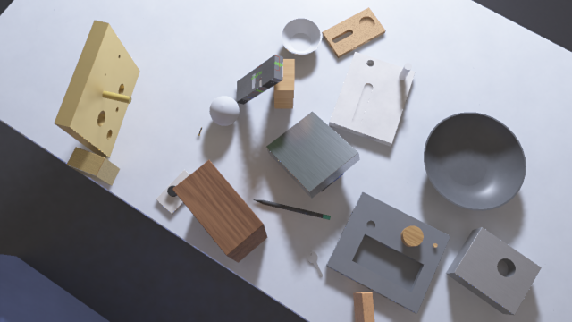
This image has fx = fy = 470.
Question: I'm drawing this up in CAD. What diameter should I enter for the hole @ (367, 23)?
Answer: approximately 32 millimetres

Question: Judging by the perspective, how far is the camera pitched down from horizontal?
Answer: approximately 75°

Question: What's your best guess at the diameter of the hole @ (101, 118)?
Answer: approximately 29 millimetres

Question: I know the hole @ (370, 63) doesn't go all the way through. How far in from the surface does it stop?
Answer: approximately 16 millimetres

